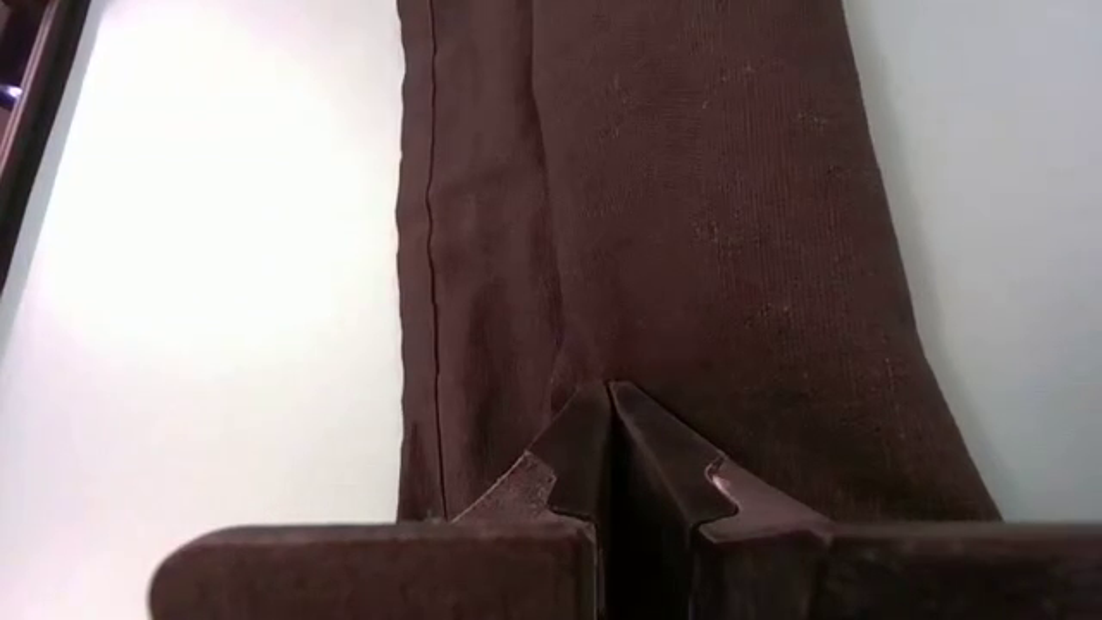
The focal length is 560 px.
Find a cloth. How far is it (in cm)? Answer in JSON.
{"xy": [648, 238], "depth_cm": 11.4}
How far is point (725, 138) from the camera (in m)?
0.110
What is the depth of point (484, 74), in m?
0.148
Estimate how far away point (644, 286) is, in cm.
11.3
